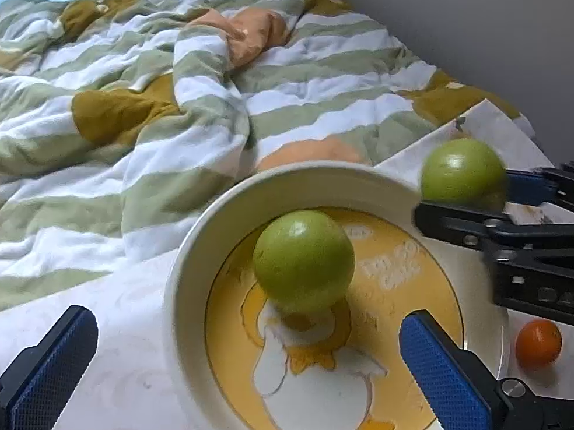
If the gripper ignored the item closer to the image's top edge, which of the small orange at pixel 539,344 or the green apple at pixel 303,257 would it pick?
The small orange.

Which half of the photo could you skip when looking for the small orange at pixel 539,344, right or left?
Left.

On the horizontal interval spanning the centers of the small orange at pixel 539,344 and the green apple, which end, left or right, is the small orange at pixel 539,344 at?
Right.

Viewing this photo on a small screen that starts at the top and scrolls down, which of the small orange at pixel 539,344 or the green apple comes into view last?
The small orange.

